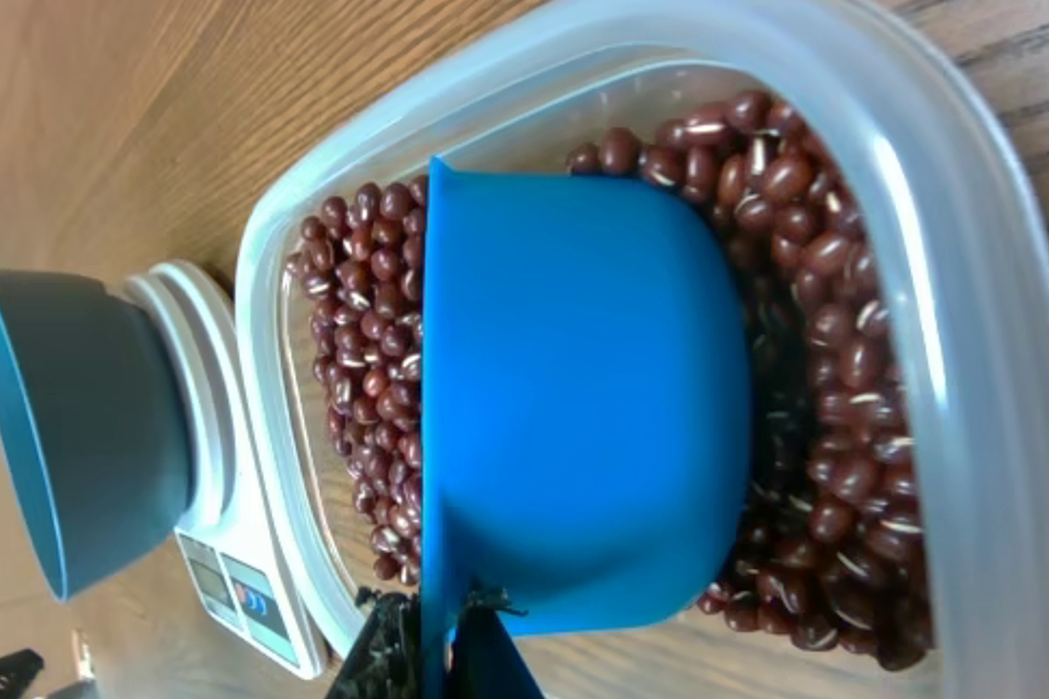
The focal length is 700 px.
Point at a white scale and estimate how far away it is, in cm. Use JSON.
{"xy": [227, 538], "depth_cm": 36.9}
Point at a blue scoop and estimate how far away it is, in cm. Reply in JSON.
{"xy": [586, 378], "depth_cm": 9.8}
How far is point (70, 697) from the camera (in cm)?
104.7
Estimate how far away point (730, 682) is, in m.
0.173
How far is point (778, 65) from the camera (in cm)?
6.8
